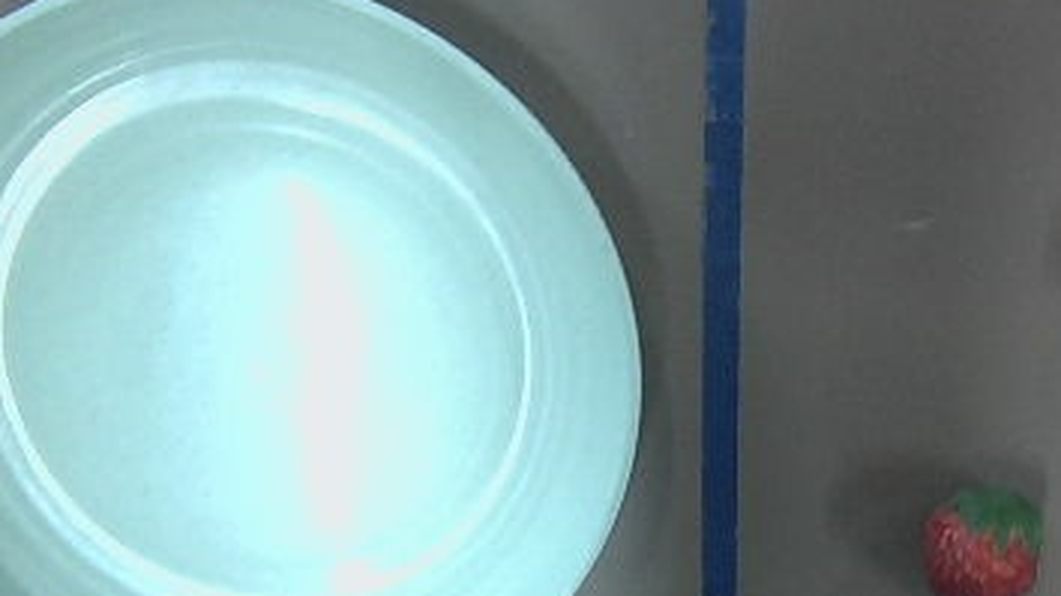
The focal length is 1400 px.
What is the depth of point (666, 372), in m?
0.38
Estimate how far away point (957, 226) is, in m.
0.36
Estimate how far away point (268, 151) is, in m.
0.34
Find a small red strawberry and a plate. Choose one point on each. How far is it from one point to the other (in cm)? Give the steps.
Small red strawberry: at (987, 531), depth ≈ 36.8 cm
Plate: at (235, 330), depth ≈ 36.1 cm
Offset in the image plane ≈ 20.2 cm
Depth offset = 36.8 − 36.1 = 0.7 cm
Distance = √(offset in the image plane² + depth offset²) = √(20.2² + 0.7²) = 20.2 cm
